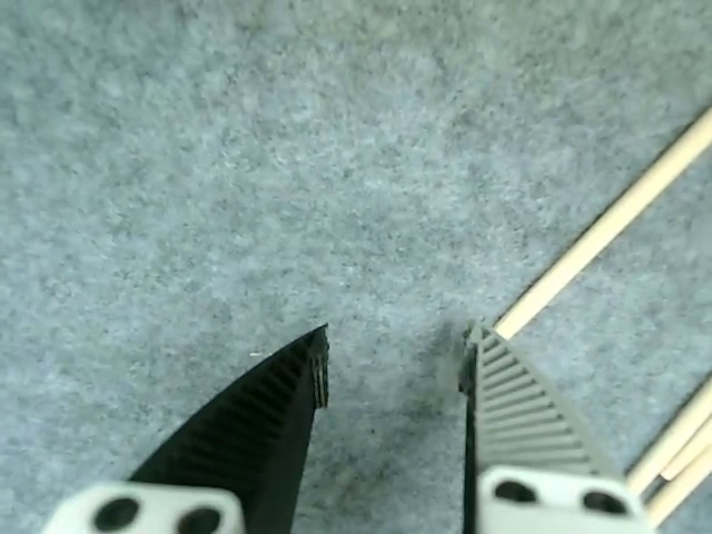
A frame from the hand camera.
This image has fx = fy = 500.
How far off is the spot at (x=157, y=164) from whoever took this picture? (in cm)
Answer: That's 12 cm.
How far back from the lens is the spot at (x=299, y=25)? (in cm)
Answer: Looks like 11 cm.
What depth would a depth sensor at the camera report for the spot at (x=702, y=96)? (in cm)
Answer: 11 cm or so.
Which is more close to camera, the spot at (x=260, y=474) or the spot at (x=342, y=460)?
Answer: The spot at (x=260, y=474).
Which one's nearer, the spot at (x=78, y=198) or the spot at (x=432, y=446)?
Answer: It's the spot at (x=78, y=198).
